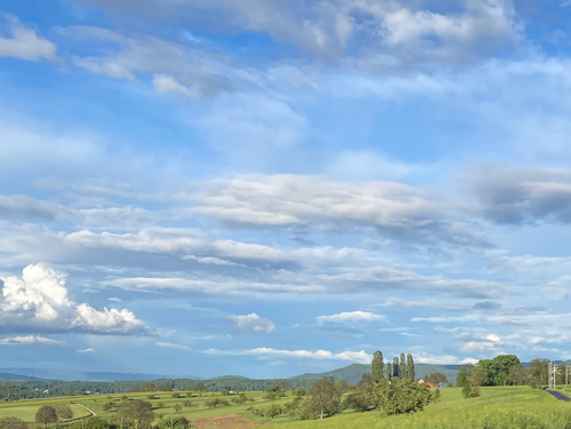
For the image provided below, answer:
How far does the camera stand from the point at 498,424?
895 inches

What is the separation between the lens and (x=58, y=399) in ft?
189

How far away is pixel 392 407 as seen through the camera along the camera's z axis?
63001 mm

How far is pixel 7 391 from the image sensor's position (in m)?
81.3

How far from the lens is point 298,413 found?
65539mm

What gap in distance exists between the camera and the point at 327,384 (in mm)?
78711

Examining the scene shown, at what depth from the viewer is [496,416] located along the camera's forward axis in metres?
24.9

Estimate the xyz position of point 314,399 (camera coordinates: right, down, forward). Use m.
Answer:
(2.84, 17.44, 70.14)

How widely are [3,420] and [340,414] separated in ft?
167

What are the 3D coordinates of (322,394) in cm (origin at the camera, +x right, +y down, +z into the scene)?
(377, 1780, 7376)

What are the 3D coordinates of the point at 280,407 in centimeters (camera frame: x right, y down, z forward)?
(-30, 1703, 6615)

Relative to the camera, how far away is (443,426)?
19.7 metres

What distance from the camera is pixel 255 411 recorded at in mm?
60657
